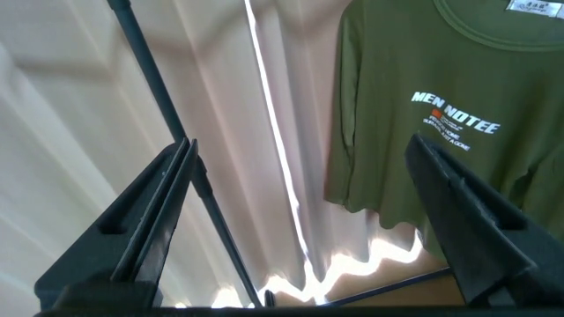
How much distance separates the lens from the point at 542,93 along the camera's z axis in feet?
1.245

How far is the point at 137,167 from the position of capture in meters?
0.591

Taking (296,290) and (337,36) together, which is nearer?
(337,36)

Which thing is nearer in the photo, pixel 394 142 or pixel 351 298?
pixel 394 142

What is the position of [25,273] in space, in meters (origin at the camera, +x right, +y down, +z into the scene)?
(-0.644, 0.294, 0.736)

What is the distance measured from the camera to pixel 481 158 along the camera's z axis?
1.615 feet

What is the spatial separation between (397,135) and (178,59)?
441mm

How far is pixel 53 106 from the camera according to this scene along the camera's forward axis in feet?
1.567

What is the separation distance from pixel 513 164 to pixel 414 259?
2.192 ft

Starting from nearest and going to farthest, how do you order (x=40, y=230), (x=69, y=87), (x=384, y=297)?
(x=69, y=87)
(x=40, y=230)
(x=384, y=297)

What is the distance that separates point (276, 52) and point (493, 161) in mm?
416

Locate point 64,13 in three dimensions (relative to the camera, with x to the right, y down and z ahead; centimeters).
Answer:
(-29.3, -20.0, 39.5)

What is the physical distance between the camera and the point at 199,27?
440mm

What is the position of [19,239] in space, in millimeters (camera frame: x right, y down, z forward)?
(-581, 181, 648)

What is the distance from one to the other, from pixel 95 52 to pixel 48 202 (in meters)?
0.364

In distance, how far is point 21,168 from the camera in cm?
53.9

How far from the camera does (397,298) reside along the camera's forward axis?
97.1 cm

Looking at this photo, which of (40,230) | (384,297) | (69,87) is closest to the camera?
(69,87)

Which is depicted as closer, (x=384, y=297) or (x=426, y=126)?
(x=426, y=126)

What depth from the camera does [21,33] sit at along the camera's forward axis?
1.330 feet

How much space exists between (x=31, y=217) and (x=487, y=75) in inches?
35.08

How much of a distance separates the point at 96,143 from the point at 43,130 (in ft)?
0.266

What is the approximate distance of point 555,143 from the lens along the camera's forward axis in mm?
413
